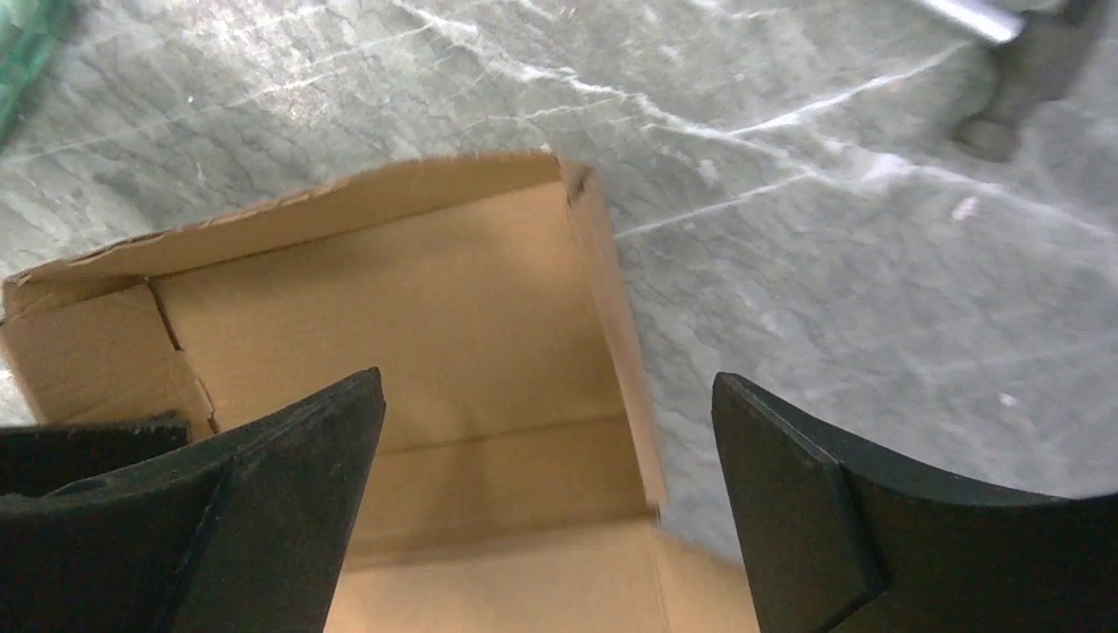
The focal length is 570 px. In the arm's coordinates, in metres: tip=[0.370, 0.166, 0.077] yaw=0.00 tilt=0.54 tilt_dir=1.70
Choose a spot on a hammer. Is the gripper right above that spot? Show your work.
Hammer: pixel (1042, 42)
Going straight down, the gripper lands at: (567, 312)
Gap right in the image ≈ 0.132 m
Gap up in the image ≈ 0.085 m
Image right, in the arm's axes = (cos(yaw), sin(yaw)) = (cos(0.00), sin(0.00)) = (1.000, 0.000)
Image up, in the arm's axes = (-sin(yaw), cos(yaw)) = (0.000, 1.000)
Move = gap right × image right + gap up × image up = 0.132 × (1.000, 0.000) + 0.085 × (0.000, 1.000) = (0.132, 0.085) m
Goal = tip + move = (0.370, 0.166) + (0.132, 0.085) = (0.502, 0.251) m
Length of the move = √(0.132² + 0.085²) = 0.157 m
Lined up (within 0.02 m)? 0.157 ≥ 0.02, so no
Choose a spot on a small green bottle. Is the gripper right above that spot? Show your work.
Small green bottle: pixel (29, 36)
Going straight down, the gripper lands at: (567, 312)
Gap right in the image ≈ -0.174 m
Gap up in the image ≈ 0.093 m
Image right, in the arm's axes = (cos(yaw), sin(yaw)) = (cos(0.00), sin(0.00)) = (1.000, 0.000)
Image up, in the arm's axes = (-sin(yaw), cos(yaw)) = (0.000, 1.000)
Move = gap right × image right + gap up × image up = -0.174 × (1.000, 0.000) + 0.093 × (0.000, 1.000) = (-0.174, 0.093) m
Goal = tip + move = (0.370, 0.166) + (-0.174, 0.093) = (0.196, 0.259) m
Length of the move = √((-0.174)² + 0.093²) = 0.197 m
Lined up (within 0.02 m)? 0.197 ≥ 0.02, so no
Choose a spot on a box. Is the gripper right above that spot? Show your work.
Box: pixel (429, 271)
Going straight down, the gripper lands at: (567, 312)
Gap right in the image ≈ -0.049 m
Gap up in the image ≈ 0.015 m
Image right, in the arm's axes = (cos(yaw), sin(yaw)) = (cos(0.00), sin(0.00)) = (1.000, 0.000)
Image up, in the arm's axes = (-sin(yaw), cos(yaw)) = (0.000, 1.000)
Move = gap right × image right + gap up × image up = -0.049 × (1.000, 0.000) + 0.015 × (0.000, 1.000) = (-0.049, 0.015) m
Goal = tip + move = (0.370, 0.166) + (-0.049, 0.015) = (0.321, 0.181) m
Length of the move = √((-0.049)² + 0.015²) = 0.051 m
Lined up (within 0.02 m)? 0.051 ≥ 0.02, so no
